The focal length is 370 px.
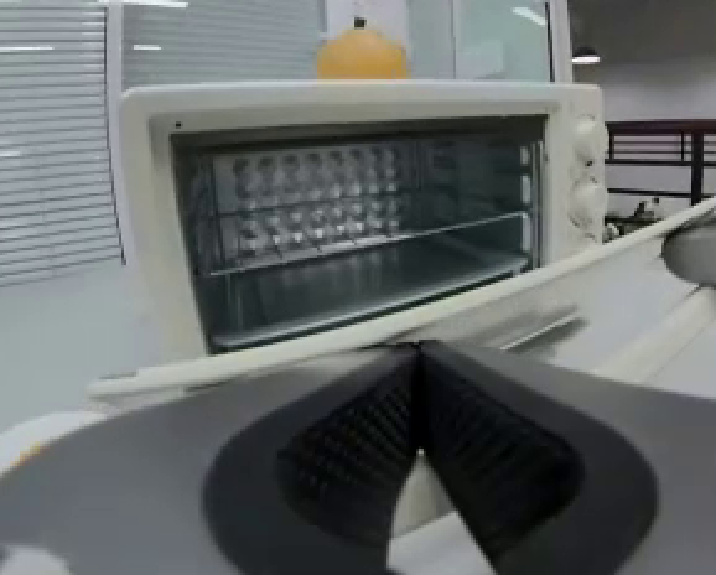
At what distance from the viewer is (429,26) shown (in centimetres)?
101.4

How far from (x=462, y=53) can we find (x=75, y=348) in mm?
1350

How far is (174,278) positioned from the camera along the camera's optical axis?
0.229 metres

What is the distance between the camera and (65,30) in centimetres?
52.6

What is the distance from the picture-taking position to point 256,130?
22.1cm

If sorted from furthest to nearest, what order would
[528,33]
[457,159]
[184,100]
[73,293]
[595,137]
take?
[528,33], [73,293], [457,159], [595,137], [184,100]

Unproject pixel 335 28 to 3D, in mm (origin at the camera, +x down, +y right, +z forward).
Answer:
(-686, -76, 838)

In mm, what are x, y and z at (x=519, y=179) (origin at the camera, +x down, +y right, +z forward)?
(-104, 165, 347)

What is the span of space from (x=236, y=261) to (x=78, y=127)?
20.11 inches

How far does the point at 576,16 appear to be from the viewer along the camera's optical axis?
3674 mm

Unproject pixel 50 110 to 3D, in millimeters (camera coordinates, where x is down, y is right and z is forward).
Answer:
(-296, -621, 575)

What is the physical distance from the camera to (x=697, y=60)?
10.508 feet

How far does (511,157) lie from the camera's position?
348 mm

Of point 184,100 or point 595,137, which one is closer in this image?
point 184,100

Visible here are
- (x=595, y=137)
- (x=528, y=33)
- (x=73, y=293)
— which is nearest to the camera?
(x=595, y=137)

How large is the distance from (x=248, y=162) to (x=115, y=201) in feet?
1.551

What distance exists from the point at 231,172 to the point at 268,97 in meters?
0.253

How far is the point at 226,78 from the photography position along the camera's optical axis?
751mm

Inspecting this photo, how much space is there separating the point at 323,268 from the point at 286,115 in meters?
0.250

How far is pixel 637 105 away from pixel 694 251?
20.200 ft

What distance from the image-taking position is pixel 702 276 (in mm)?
130

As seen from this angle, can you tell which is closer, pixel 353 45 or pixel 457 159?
pixel 353 45

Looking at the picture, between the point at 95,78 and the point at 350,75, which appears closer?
the point at 350,75
